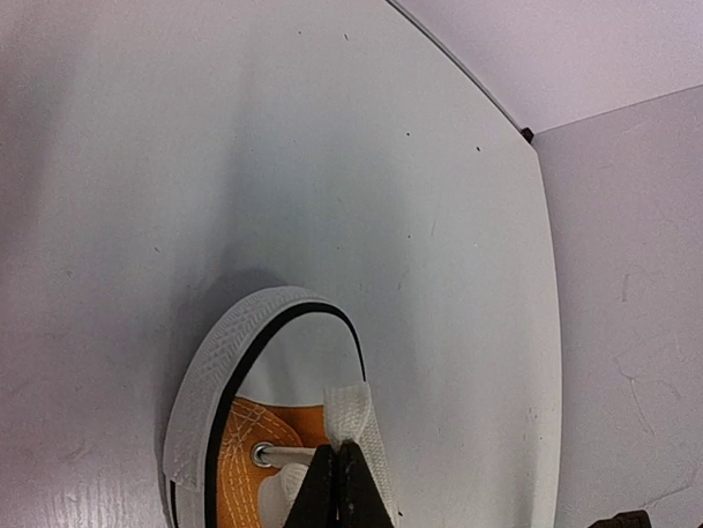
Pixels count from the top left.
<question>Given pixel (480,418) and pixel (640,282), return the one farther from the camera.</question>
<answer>Pixel (640,282).</answer>
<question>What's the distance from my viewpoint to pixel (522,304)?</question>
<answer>431 mm.</answer>
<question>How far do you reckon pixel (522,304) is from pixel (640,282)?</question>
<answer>250 mm.</answer>
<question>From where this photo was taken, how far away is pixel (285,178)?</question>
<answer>205 mm.</answer>
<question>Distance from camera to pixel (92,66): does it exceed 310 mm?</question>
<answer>No.</answer>
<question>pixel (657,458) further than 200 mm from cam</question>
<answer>Yes.</answer>
